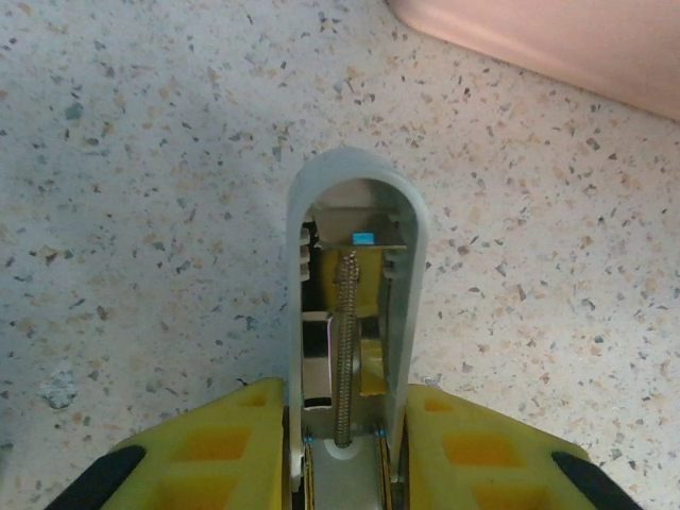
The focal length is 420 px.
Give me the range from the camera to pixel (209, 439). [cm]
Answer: 7.0 cm from the camera.
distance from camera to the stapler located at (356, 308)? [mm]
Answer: About 78 mm from the camera.
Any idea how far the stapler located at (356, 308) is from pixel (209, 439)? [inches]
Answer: About 1.3 in apart.
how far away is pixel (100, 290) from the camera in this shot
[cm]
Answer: I'd say 10.3 cm.
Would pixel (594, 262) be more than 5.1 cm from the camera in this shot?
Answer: Yes.
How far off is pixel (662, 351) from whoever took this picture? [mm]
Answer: Roughly 123 mm from the viewpoint.
